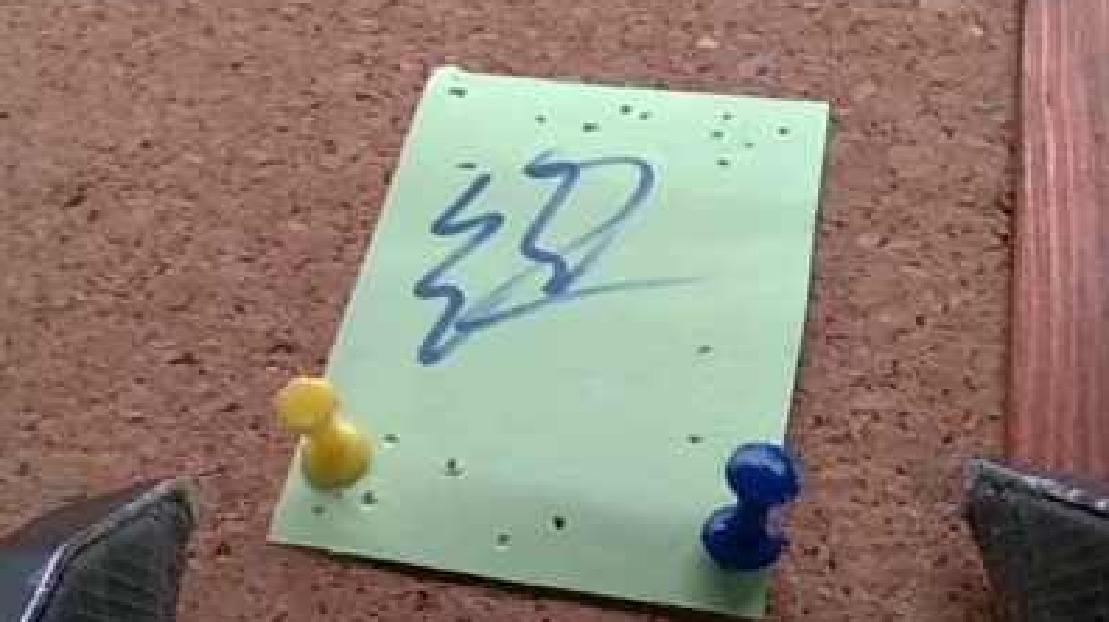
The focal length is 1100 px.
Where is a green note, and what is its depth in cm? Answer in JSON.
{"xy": [553, 334], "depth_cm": 12.6}
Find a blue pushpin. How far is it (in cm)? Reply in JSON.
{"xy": [751, 508], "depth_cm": 9.8}
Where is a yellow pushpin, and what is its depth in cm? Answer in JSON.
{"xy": [320, 432], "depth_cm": 11.6}
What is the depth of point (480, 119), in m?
0.147
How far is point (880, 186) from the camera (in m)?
0.132
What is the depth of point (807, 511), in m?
0.111
